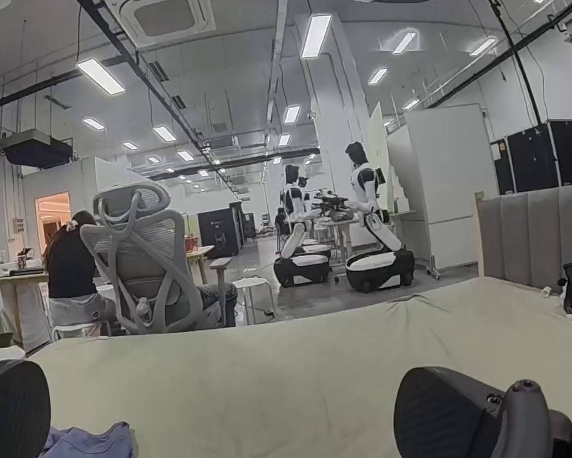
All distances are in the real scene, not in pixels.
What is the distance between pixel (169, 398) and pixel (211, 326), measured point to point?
0.86 meters
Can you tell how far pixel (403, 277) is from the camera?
3.08 meters
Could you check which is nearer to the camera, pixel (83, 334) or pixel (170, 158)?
pixel (83, 334)
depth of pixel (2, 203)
5.14 meters
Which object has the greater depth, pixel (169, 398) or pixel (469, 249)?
pixel (469, 249)
